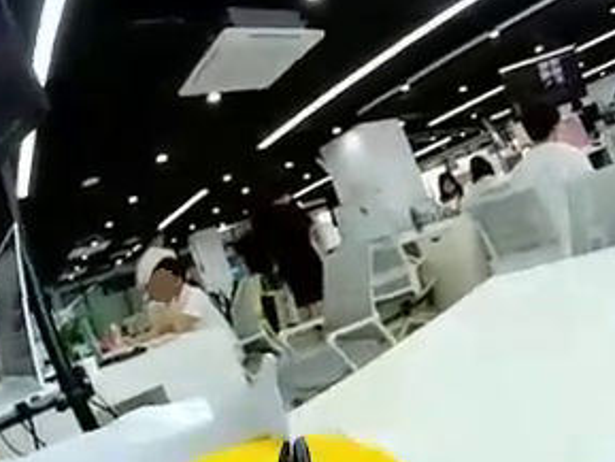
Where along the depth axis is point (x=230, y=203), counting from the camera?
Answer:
5.17 meters
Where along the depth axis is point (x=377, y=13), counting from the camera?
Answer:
3.83 meters
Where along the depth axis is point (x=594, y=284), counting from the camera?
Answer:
0.62 meters
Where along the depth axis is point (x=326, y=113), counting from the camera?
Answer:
5.10 meters
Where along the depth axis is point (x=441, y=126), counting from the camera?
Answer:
4.91 meters
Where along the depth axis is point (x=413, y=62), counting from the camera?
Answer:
4.82 meters
